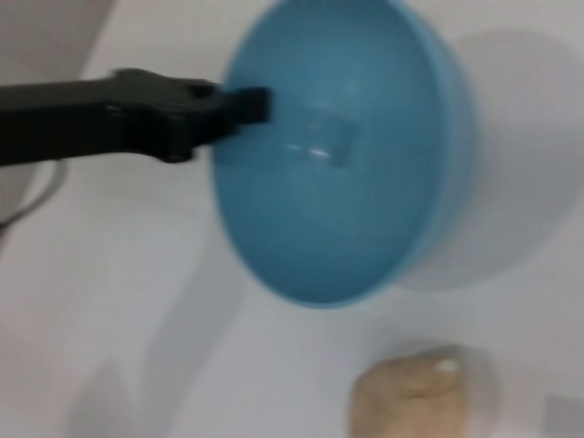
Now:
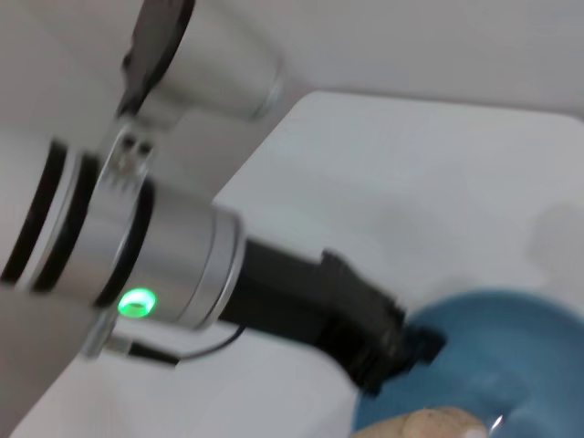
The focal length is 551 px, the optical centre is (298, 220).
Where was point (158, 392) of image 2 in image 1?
[70, 308]
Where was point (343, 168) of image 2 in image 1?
[189, 29]
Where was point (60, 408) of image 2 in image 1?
out of view
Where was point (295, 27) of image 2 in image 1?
out of view
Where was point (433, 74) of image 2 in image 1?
out of view
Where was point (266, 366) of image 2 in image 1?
[158, 250]
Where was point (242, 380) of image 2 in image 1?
[140, 271]
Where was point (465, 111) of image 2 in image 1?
out of view
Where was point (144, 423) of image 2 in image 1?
[65, 340]
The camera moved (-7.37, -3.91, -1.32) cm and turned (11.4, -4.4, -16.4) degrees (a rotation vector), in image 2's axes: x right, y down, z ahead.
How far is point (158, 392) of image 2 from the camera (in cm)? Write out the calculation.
In image 1: (70, 308)
Lens distortion: small
With the camera's turn undone = (70, 308) rotated by (-11.4, 4.4, 16.4) degrees = (78, 355)
Parallax in x = 78 − 158 = -80 px
Pixels from centre = 78 − 298 = -220 px
Depth = (focal length × move right − pixels from centre × move ahead) / parallax = (551 × (-7.37) − (-220) × (-1.32)) / (-80) = (-4060.87 − 290.4) / (-80) = -4351.27 / (-80) = 54.4 cm
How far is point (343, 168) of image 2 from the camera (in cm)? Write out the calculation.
In image 1: (189, 29)
Lens distortion: small
With the camera's turn undone = (189, 29) rotated by (-11.4, 4.4, 16.4) degrees = (276, 130)
Parallax in x = 276 − 343 = -67 px
Pixels from centre = 276 − 298 = -22 px
Depth = (focal length × move right − pixels from centre × move ahead) / parallax = (551 × (-7.37) − (-22) × (-1.32)) / (-67) = (-4060.87 − 29.04) / (-67) = -4089.91 / (-67) = 61.0 cm
